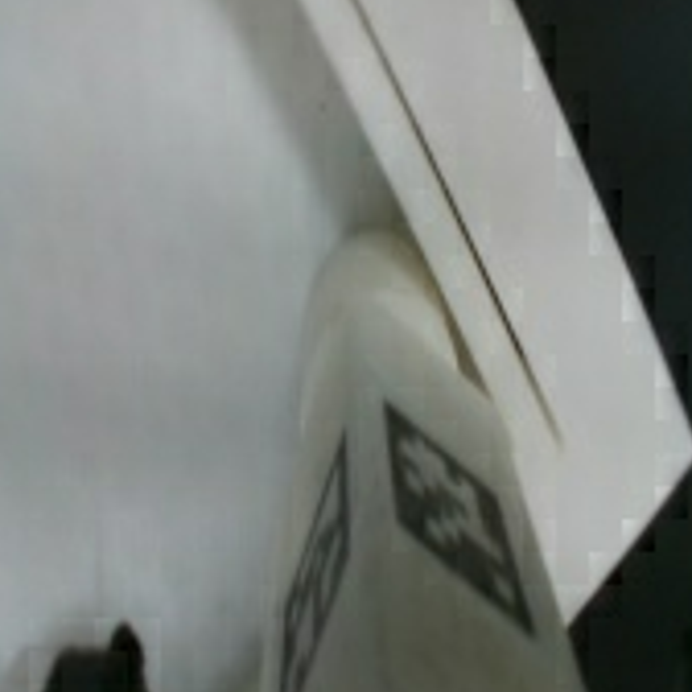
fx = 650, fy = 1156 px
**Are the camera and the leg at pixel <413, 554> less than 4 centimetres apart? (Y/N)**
N

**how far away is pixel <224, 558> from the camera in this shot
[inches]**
6.5 inches

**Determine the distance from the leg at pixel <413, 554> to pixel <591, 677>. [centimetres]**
12.1 centimetres

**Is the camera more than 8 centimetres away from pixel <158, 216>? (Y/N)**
Y

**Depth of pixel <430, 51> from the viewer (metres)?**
0.116 metres

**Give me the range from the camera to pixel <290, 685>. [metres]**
0.086 metres

